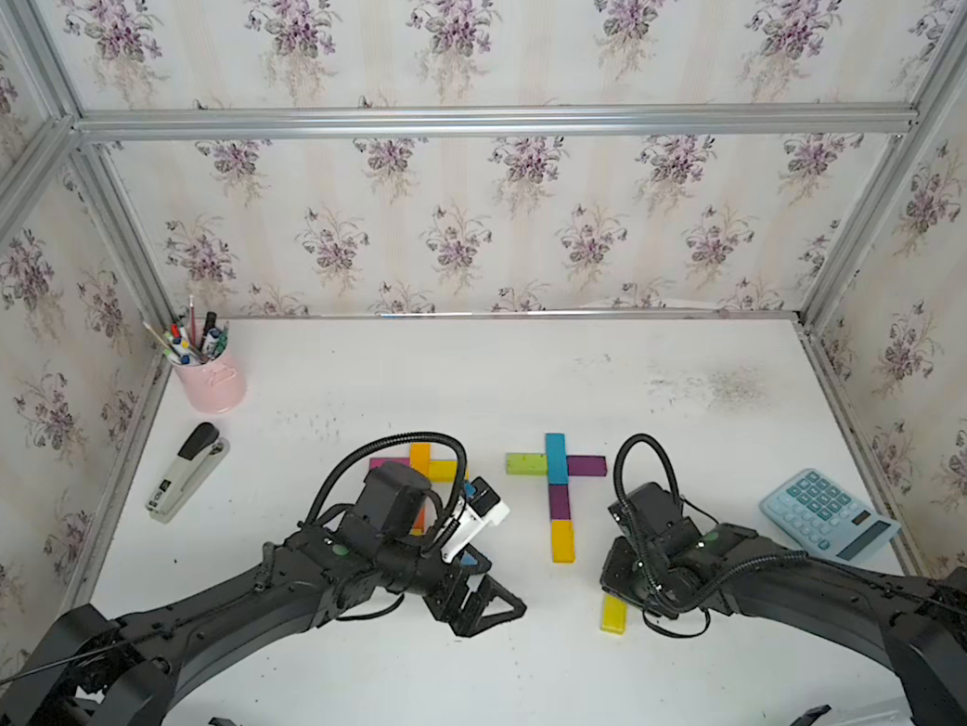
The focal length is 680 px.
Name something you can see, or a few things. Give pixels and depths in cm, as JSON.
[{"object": "teal wooden block", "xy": [555, 445], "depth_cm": 105.7}, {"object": "pink metal pen bucket", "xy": [219, 384], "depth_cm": 104.7}]
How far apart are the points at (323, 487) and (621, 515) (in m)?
0.319
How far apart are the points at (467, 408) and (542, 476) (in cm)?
17.2
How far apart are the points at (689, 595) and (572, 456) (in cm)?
40.1
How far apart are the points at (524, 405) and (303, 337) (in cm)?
44.6
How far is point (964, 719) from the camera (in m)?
0.432
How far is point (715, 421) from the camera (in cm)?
110.2
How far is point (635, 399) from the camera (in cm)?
113.4
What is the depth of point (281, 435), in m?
1.086
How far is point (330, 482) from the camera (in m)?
0.671
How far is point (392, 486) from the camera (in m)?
0.663
